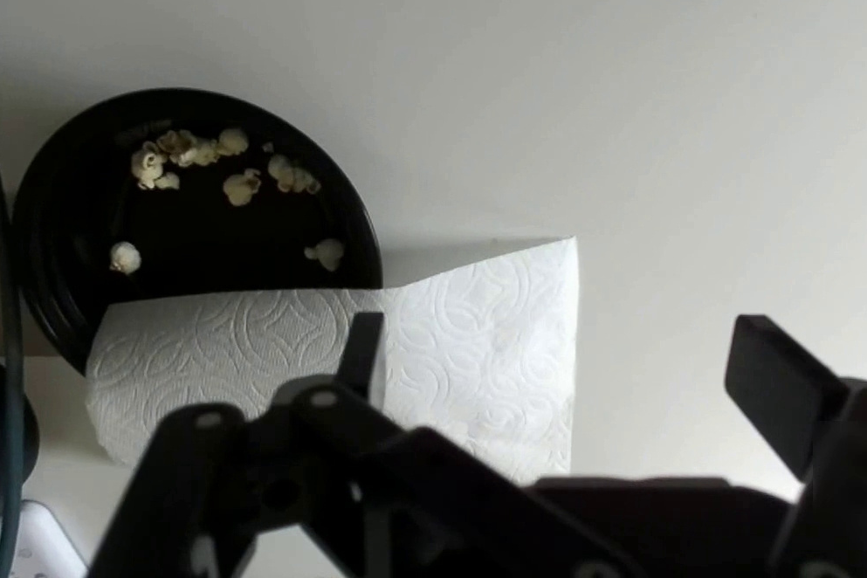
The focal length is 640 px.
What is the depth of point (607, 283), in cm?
37.4
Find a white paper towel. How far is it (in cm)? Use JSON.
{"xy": [481, 321], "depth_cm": 35.3}
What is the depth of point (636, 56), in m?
0.322
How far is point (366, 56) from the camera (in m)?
0.323
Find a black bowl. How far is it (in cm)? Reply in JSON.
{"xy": [216, 247], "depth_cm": 36.0}
